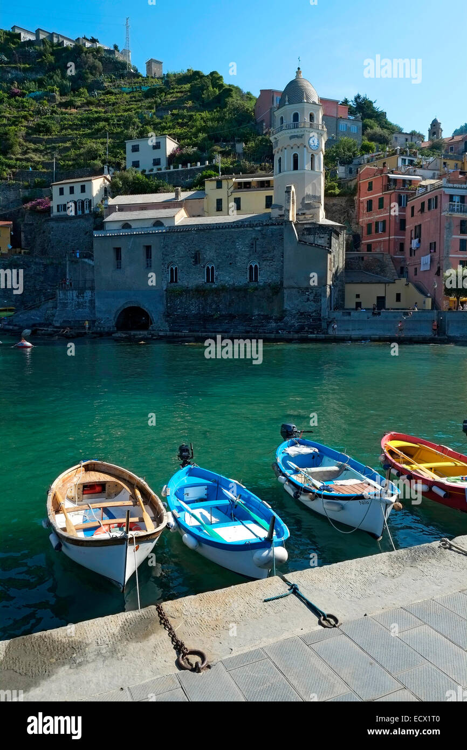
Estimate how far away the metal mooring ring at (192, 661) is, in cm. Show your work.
Edges: (175, 661), (207, 661)
Actual span ≈ 27.7 cm
Span in the image = 207 − 175 = 32 px
Focal length ≈ 530 px
Distance = focal length × actual span ÷ span in the image = 530 × 27.7 ÷ 32 = 458.8 cm
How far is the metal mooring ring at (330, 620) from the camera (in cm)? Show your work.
Edges: (318, 622), (340, 622)
Actual span ≈ 21.4 cm
Span in the image = 340 − 318 = 22 px
Distance = focal length × actual span ÷ span in the image = 530 × 21.4 ÷ 22 = 515.5 cm
